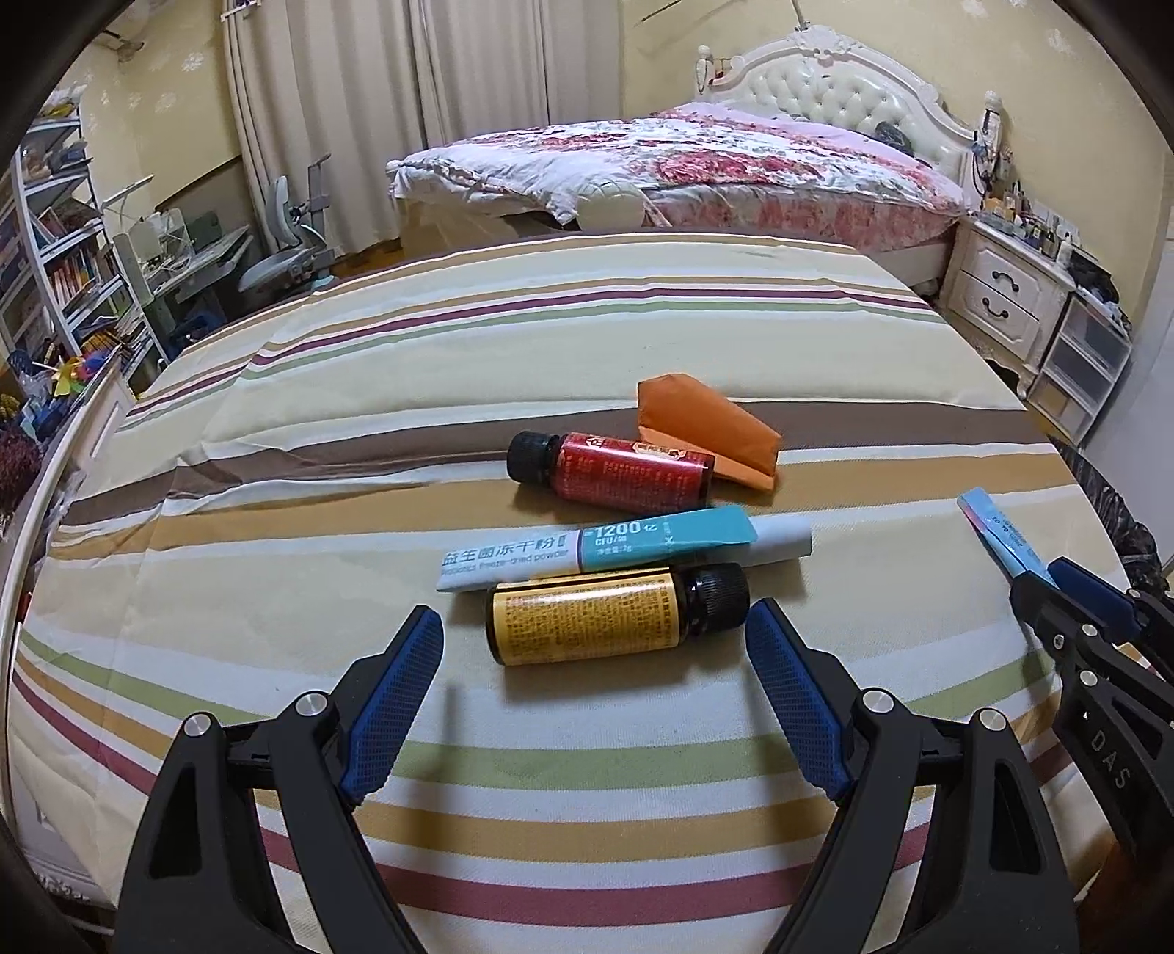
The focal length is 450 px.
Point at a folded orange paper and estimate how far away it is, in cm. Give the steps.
Pixel: (712, 426)
Edges: (636, 394), (777, 461)
Apparent span = √((777 - 636)² + (461 - 394)²) = 156 px
True span ≈ 5.9 cm
Depth = focal length · true span / apparent span = 450 · 5.9 / 156 = 17.0 cm
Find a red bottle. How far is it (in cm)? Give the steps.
Pixel: (617, 470)
Edges: (506, 456), (708, 490)
Apparent span = √((708 - 506)² + (490 - 456)²) = 205 px
True span ≈ 7.1 cm
Depth = focal length · true span / apparent span = 450 · 7.1 / 205 = 15.6 cm
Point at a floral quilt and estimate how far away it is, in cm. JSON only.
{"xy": [698, 162], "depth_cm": 61.1}
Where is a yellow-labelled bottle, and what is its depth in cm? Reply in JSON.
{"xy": [588, 617], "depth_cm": 11.2}
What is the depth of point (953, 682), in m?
0.10
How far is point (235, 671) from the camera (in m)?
0.12
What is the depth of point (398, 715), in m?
0.08
